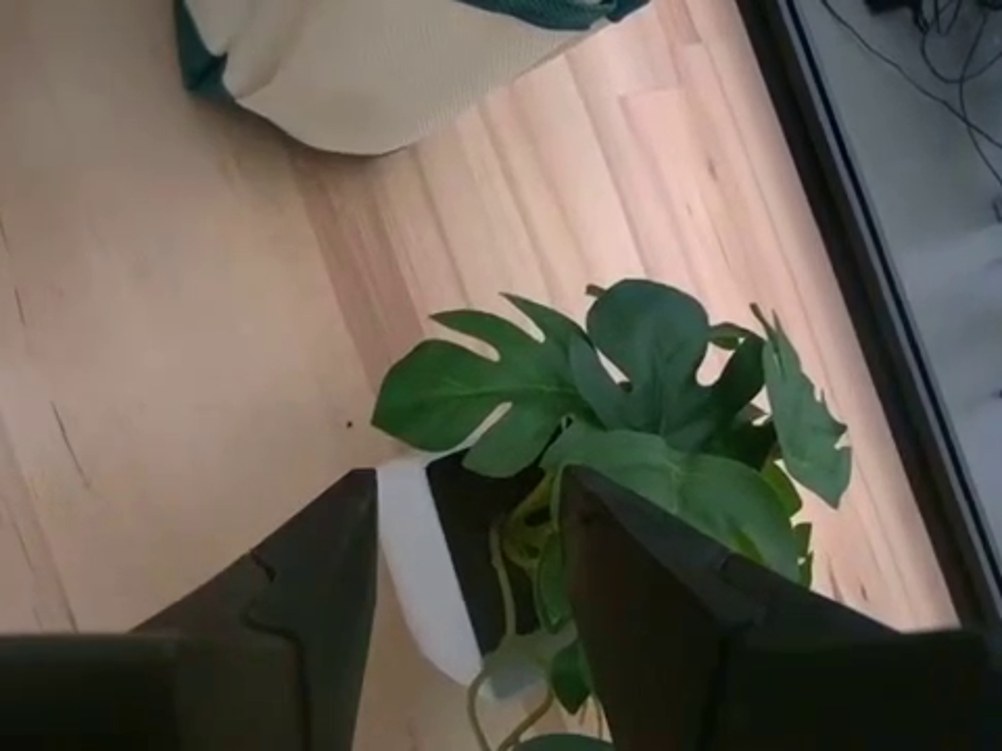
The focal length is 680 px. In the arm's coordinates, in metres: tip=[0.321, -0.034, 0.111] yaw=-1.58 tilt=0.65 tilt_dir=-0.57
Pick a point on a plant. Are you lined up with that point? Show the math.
Plant: at (677, 437)
Going straight down, the gripper lands at: (297, 498)
Error right in the picture ≈ 0.054 m
Error up in the picture ≈ 0.012 m
Picture right, in the arm's axes = (cos(yaw), sin(yaw)) = (cos(-1.58), sin(-1.58)) = (-0.009, -1.000)
Picture up, in the arm's axes = (-sin(yaw), cos(yaw)) = (1.000, -0.009)
Move = error right × picture right + error up × picture up = 0.054 × (-0.009, -1.000) + 0.012 × (1.000, -0.009) = (0.012, -0.054) m
New position = tip + move = (0.321, -0.034) + (0.012, -0.054) = (0.333, -0.088) m
Length of the move = √(0.012² + (-0.054)²) = 0.055 m
Lined up (within 0.02 m)? 0.055 ≥ 0.02, so no
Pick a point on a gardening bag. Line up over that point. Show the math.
Gardening bag: at (358, 71)
Going straight down, the gripper lands at: (297, 498)
Error right in the picture ≈ 0.000 m
Error up in the picture ≈ 0.120 m
Picture right, in the arm's axes = (cos(yaw), sin(yaw)) = (cos(-1.58), sin(-1.58)) = (-0.009, -1.000)
Picture up, in the arm's axes = (-sin(yaw), cos(yaw)) = (1.000, -0.009)
Move = error right × picture right + error up × picture up = 0.000 × (-0.009, -1.000) + 0.120 × (1.000, -0.009) = (0.120, -0.001) m
New position = tip + move = (0.321, -0.034) + (0.120, -0.001) = (0.441, -0.035) m
Length of the move = √(0.120² + (-0.001)²) = 0.120 m
Lined up already (within 0.02 m)? 0.120 ≥ 0.02, so no
